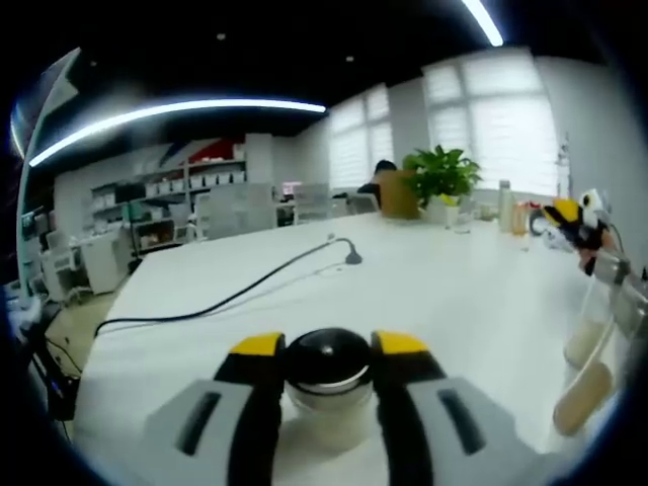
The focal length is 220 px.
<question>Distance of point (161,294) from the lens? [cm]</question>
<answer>31.8 centimetres.</answer>
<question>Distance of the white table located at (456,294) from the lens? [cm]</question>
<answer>28.5 centimetres.</answer>
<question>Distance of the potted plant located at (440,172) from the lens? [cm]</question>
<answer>79.4 centimetres.</answer>
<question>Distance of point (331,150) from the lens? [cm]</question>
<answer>418.4 centimetres.</answer>
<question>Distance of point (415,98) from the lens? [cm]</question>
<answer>231.8 centimetres.</answer>
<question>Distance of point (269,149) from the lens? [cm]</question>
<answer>482.9 centimetres.</answer>
